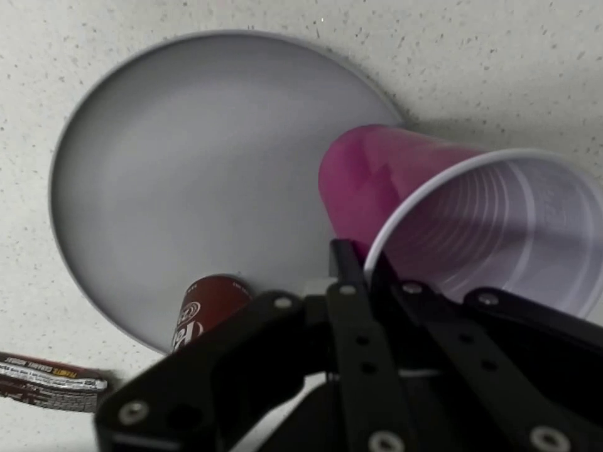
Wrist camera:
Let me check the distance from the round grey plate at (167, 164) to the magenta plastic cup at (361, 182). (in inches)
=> 6.9 inches.
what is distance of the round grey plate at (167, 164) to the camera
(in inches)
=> 12.3 inches.
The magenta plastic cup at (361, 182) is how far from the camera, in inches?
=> 7.3 inches.
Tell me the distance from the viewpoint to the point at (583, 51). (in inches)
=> 11.6 inches.
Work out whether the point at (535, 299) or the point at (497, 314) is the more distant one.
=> The point at (535, 299).
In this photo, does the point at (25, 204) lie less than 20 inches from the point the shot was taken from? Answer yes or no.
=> Yes.
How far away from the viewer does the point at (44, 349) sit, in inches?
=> 15.2 inches.
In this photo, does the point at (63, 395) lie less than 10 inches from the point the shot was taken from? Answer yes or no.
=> No.
